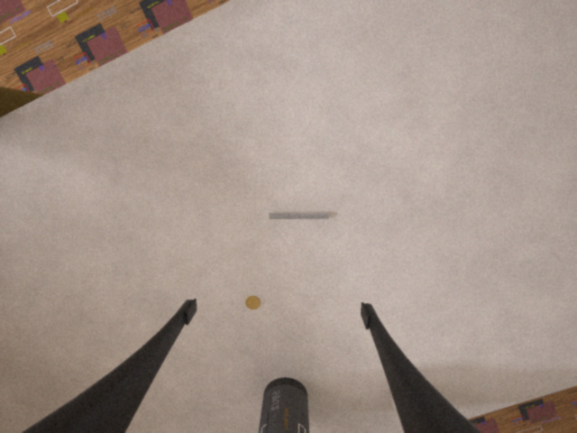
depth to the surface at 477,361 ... 0.46 metres
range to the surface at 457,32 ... 0.36 metres
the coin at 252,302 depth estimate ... 0.45 metres
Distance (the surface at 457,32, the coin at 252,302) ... 0.42 metres
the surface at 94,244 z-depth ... 0.44 metres
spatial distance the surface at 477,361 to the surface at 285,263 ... 0.32 metres
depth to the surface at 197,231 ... 0.43 metres
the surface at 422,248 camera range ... 0.42 metres
